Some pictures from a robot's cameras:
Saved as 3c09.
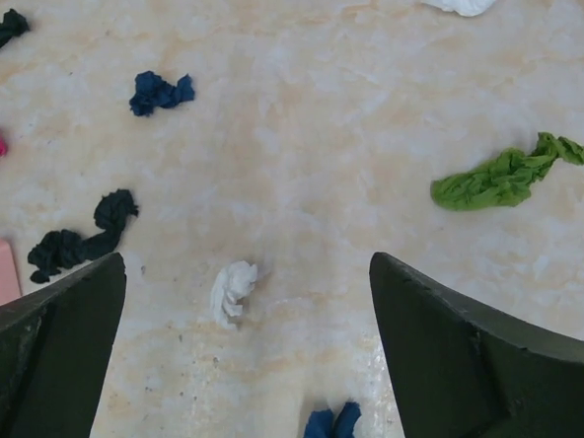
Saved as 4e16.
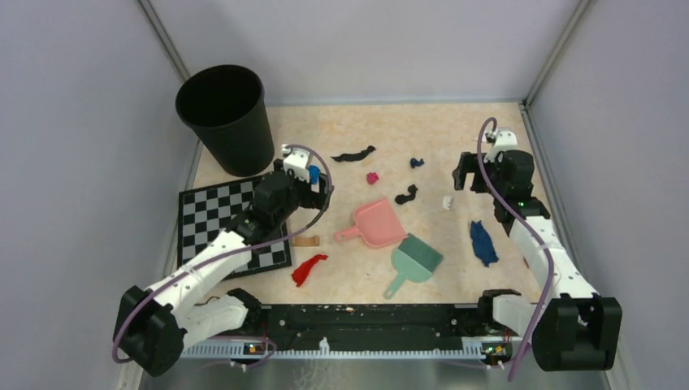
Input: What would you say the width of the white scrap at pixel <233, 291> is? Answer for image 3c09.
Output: I'd put it at 23 mm.
